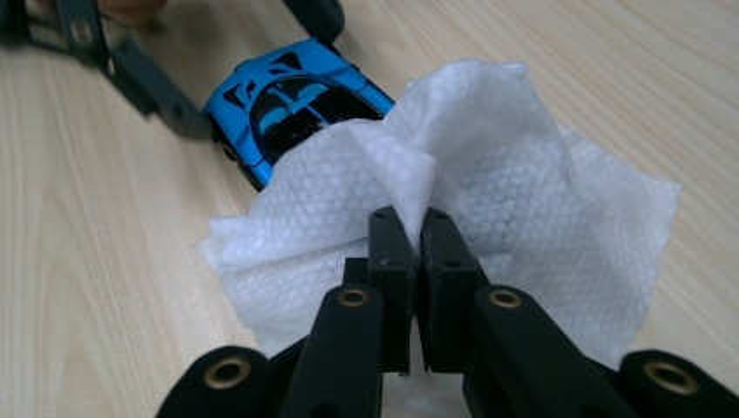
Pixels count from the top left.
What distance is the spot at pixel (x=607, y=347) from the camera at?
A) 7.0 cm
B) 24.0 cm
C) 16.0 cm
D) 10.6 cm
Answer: D) 10.6 cm
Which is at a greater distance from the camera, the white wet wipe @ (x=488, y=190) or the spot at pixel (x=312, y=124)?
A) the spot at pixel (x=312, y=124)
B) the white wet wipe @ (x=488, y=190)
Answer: A) the spot at pixel (x=312, y=124)
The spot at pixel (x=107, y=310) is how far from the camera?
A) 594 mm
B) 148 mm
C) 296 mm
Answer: B) 148 mm
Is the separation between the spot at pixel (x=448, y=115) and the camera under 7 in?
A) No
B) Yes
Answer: B) Yes
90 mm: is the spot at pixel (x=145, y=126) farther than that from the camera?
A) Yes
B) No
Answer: A) Yes
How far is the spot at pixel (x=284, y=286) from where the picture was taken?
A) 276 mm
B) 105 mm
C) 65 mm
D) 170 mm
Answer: B) 105 mm
